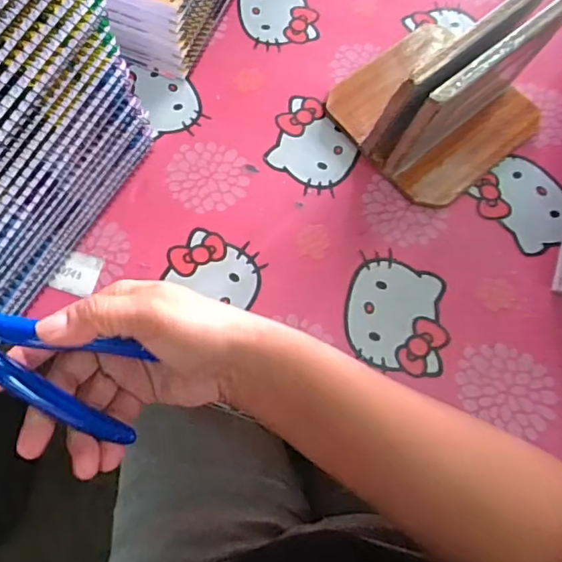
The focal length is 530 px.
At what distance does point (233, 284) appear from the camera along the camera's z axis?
0.41m

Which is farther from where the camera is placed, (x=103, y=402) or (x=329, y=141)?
(x=329, y=141)

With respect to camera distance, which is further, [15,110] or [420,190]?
[420,190]

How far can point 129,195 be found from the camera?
1.367ft

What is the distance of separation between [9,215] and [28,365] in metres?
0.08

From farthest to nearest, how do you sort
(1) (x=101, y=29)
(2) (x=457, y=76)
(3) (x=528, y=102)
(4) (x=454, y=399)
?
(3) (x=528, y=102) → (4) (x=454, y=399) → (2) (x=457, y=76) → (1) (x=101, y=29)

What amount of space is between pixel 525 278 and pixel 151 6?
345 millimetres

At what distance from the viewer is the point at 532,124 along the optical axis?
1.520 ft

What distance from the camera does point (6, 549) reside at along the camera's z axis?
42.70 inches

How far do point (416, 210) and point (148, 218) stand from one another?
0.706 ft

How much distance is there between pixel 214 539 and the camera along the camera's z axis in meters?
0.49

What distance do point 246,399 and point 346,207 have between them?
18.7cm

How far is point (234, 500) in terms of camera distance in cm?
51.8

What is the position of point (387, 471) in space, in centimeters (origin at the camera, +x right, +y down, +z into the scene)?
(5.3, 9.5, 31.2)

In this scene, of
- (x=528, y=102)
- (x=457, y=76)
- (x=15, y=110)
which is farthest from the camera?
(x=528, y=102)

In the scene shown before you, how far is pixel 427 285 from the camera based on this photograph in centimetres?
42.5

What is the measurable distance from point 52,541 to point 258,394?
3.344 feet

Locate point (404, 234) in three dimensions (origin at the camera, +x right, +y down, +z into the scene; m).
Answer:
(0.095, -0.040, 0.431)

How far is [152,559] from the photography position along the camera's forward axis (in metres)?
0.48

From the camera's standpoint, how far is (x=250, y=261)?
0.41 m

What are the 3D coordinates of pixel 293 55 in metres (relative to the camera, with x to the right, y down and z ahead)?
(0.011, -0.207, 0.460)

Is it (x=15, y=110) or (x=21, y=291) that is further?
(x=21, y=291)

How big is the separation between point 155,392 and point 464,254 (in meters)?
0.25
